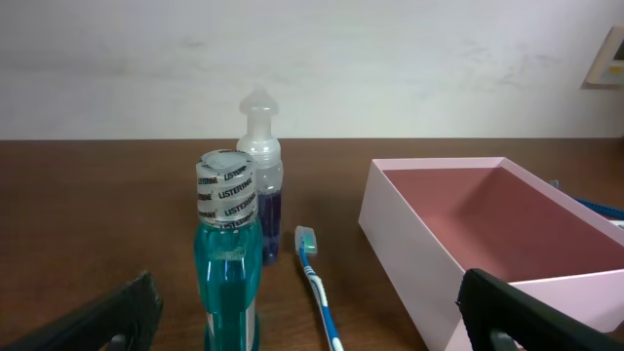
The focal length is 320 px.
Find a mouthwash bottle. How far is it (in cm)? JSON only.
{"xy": [228, 238], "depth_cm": 16.6}
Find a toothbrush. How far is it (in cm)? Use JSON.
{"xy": [304, 233], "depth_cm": 36.7}
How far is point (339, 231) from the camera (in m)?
0.399
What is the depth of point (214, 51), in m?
0.530
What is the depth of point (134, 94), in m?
0.535
